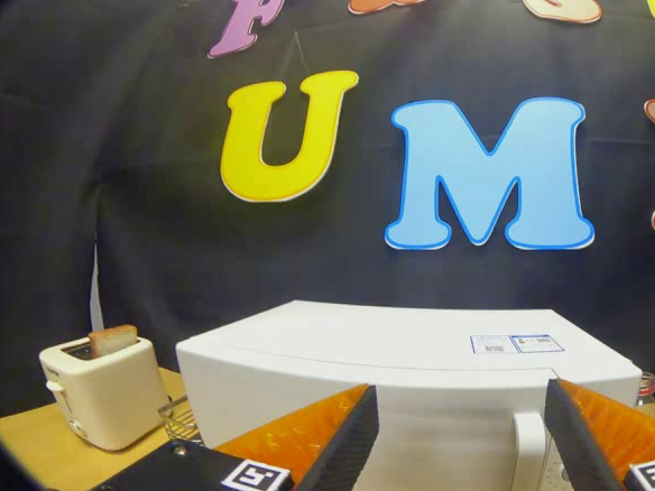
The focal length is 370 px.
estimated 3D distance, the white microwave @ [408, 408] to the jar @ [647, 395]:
22.0 cm
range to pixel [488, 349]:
29.5 cm
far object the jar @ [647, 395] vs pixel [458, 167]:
pixel [458, 167]
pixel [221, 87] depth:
79.2 cm
